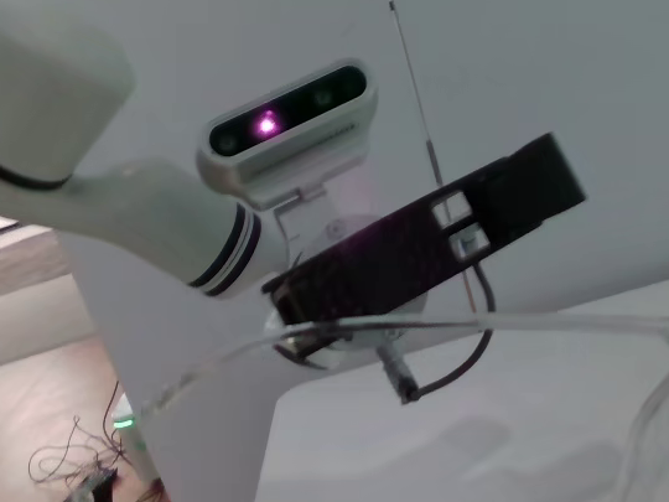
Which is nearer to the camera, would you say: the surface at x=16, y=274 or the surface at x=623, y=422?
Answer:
the surface at x=623, y=422
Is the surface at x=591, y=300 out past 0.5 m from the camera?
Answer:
yes
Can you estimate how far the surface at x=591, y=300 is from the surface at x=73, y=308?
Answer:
2.04 m
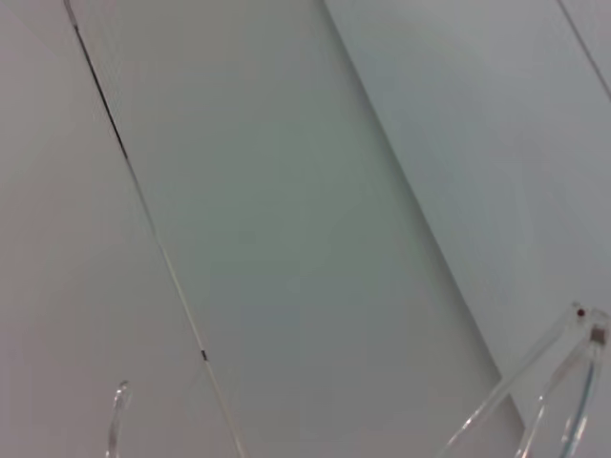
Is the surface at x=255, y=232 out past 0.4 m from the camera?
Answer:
yes
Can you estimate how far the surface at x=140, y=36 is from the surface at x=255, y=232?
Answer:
0.29 m
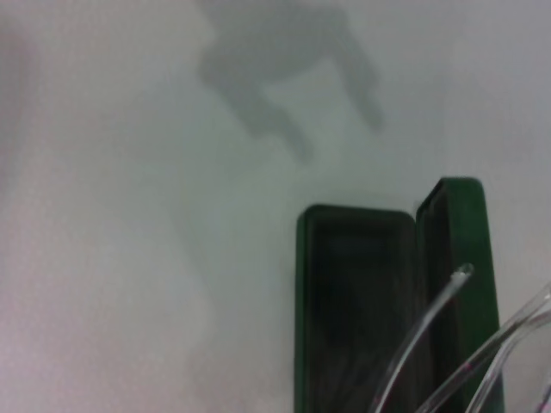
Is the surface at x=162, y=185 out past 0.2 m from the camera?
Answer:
yes
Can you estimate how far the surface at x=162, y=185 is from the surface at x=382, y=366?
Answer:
0.13 m
